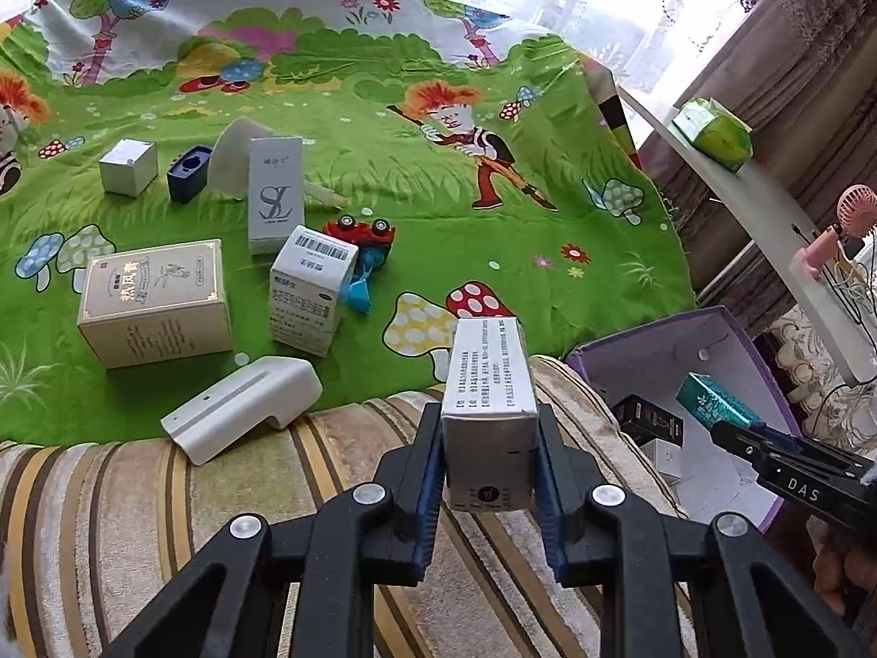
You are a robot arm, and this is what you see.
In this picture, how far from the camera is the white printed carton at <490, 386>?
11.2 centimetres
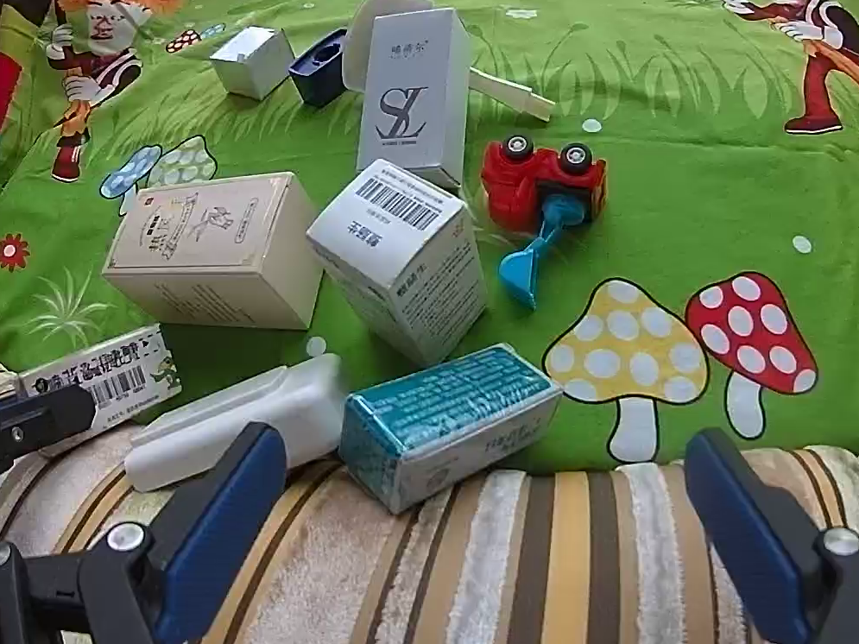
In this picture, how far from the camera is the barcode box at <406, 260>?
15.5 centimetres
